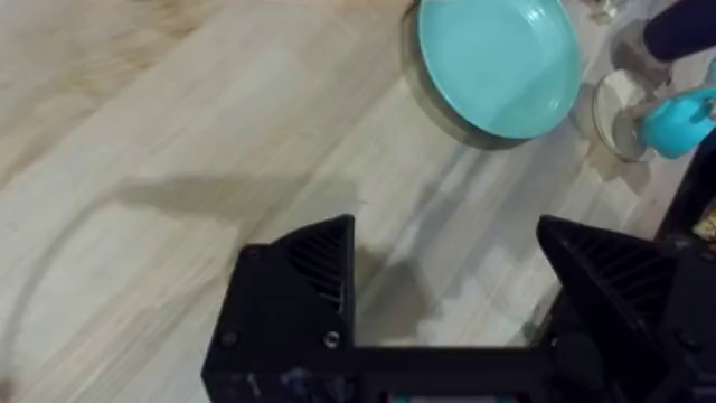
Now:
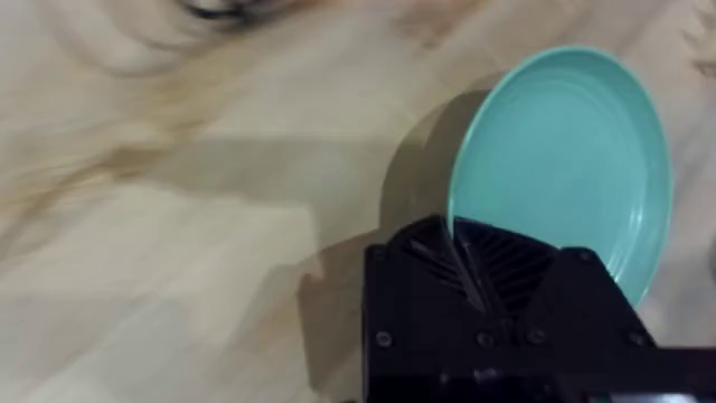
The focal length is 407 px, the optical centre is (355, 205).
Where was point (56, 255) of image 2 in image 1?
[102, 119]
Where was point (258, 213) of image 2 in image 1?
[235, 88]
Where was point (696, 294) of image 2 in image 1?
[561, 137]
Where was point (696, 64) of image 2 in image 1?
out of view
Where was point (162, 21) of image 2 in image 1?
out of view
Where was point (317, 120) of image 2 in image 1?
[267, 24]
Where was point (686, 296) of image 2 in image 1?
[553, 138]
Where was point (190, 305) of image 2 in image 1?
[197, 149]
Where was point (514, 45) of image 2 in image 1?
out of view
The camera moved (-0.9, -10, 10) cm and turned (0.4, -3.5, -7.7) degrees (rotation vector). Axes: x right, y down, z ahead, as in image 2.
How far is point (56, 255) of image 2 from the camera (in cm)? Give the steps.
Same point in image 1: (102, 119)
Lens distortion: small
Without the rotation = (102, 119) rotated by (-0.4, 3.5, 7.7) degrees = (148, 95)
Shift in y = 95 − 255 = -160 px
Pixels from centre = 95 − 205 = -110 px
Depth = (focal length × move down − pixels from centre × move ahead) / shift = (407 × (-10) − (-110) × 10) / (-160) = (-4070 − (-1100)) / (-160) = -2970 / (-160) = 18.6 cm
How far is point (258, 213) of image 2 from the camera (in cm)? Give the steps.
Same point in image 1: (235, 88)
Lens distortion: small
Without the rotation = (235, 88) rotated by (-0.4, 3.5, 7.7) degrees = (278, 80)
Shift in y = 80 − 213 = -133 px
Pixels from centre = 80 − 205 = -125 px
Depth = (focal length × move down − pixels from centre × move ahead) / shift = (407 × (-10) − (-125) × 10) / (-133) = (-4070 − (-1250)) / (-133) = -2820 / (-133) = 21.2 cm
